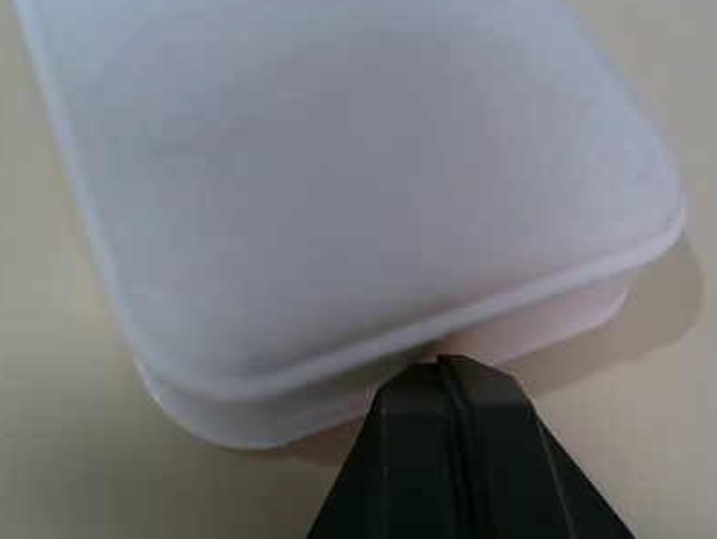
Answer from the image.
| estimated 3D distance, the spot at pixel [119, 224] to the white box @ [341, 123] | 3.1 centimetres. |
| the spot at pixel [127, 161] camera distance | 9.2 centimetres. |
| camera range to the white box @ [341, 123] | 9.6 centimetres. |
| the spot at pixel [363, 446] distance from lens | 7.1 centimetres. |
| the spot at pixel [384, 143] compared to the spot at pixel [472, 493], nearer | The spot at pixel [472, 493]. |
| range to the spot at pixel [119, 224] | 8.8 centimetres. |
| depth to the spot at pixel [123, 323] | 8.4 centimetres. |
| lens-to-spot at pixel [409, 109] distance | 9.9 centimetres. |
